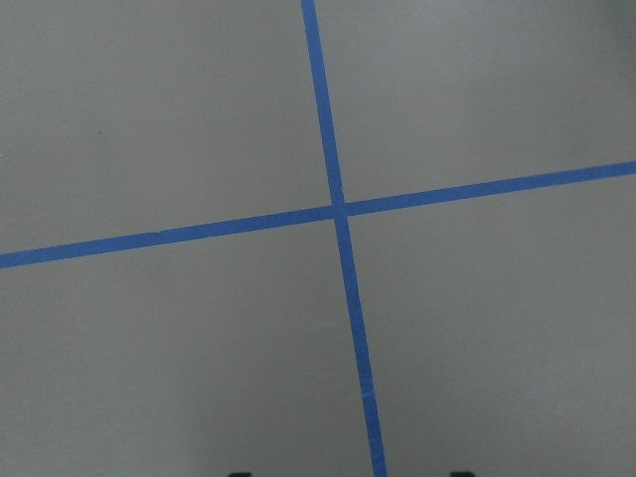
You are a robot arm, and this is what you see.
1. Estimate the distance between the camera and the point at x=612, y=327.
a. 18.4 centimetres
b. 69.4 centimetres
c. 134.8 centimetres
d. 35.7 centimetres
d.
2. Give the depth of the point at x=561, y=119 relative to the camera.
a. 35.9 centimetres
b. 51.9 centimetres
a.
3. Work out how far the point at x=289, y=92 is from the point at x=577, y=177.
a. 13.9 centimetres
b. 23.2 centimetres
b.
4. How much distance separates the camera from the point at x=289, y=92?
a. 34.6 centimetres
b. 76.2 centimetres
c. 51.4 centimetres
a.
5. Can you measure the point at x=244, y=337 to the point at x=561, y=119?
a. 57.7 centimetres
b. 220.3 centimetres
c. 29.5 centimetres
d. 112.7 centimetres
c.
